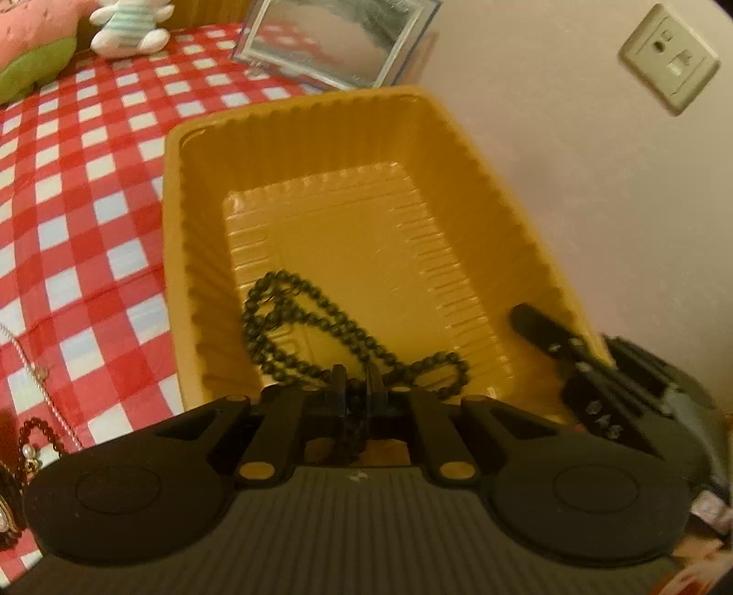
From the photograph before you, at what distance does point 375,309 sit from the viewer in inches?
8.86

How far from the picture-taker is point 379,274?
0.777ft

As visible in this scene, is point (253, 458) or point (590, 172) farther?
point (590, 172)

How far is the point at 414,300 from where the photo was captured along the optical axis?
0.230 m

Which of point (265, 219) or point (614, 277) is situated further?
point (614, 277)

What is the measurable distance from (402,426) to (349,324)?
12.3cm

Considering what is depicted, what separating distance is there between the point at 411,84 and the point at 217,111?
0.838 feet

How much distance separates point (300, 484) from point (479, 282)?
0.201m

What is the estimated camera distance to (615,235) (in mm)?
273

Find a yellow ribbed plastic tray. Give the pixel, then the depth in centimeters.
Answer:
(183,219), 16.7 centimeters

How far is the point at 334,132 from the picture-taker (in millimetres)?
253

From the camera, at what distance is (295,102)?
0.726 feet

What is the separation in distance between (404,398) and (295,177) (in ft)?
0.717

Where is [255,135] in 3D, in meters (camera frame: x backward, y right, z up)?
(-0.227, -0.076, 0.114)

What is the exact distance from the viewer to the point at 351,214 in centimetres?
25.9

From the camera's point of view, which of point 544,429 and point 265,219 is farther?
point 265,219

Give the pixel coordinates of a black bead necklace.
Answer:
(293,315)

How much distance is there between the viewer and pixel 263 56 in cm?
34.1

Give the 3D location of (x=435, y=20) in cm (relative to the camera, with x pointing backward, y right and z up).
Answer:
(-32.2, 9.9, 33.9)

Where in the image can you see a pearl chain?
(30, 368)
